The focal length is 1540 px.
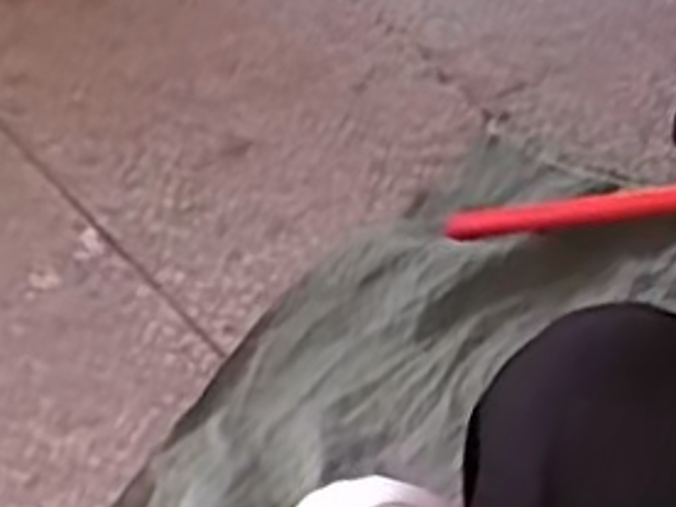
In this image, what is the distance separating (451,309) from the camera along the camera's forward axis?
1.220m

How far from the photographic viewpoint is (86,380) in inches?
50.19

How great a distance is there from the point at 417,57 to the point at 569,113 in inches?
6.86

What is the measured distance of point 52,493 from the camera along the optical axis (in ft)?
3.931

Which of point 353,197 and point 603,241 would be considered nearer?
point 603,241

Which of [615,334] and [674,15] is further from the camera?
[674,15]

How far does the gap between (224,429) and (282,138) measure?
0.338 metres

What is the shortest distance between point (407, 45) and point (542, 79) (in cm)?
14.8

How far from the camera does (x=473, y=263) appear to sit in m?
1.227

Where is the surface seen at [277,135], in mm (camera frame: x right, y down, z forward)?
(-54, -108, 1428)

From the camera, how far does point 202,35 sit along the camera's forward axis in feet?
5.034

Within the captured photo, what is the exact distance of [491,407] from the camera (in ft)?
1.994

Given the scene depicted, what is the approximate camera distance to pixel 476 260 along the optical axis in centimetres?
122.9

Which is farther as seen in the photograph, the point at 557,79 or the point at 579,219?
the point at 557,79

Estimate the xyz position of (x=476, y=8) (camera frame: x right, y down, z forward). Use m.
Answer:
(0.134, -0.239, 1.488)

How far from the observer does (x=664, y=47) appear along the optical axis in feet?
4.659

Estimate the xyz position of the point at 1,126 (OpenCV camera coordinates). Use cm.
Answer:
(-31.8, -12.2, 151.3)

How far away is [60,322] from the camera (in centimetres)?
132.6

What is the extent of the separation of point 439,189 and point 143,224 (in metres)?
0.262

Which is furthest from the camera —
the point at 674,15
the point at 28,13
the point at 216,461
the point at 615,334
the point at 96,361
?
the point at 28,13

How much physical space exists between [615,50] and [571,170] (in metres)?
0.150

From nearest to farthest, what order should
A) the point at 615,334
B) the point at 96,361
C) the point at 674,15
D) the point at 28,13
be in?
the point at 615,334 → the point at 96,361 → the point at 674,15 → the point at 28,13

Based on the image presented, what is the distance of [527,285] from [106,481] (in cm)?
35.6
